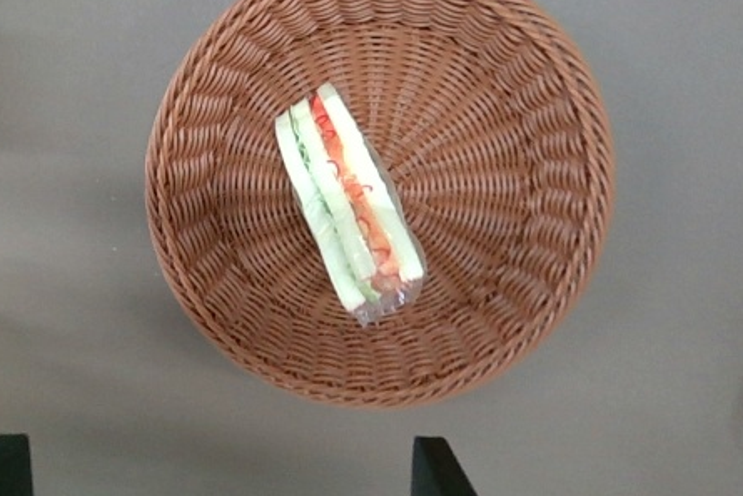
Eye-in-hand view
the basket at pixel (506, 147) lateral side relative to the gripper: right
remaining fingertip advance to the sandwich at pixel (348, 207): 217 mm
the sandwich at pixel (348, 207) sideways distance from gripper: 55 mm to the right
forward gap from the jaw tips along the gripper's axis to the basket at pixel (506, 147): 287 mm
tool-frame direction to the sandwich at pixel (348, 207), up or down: up
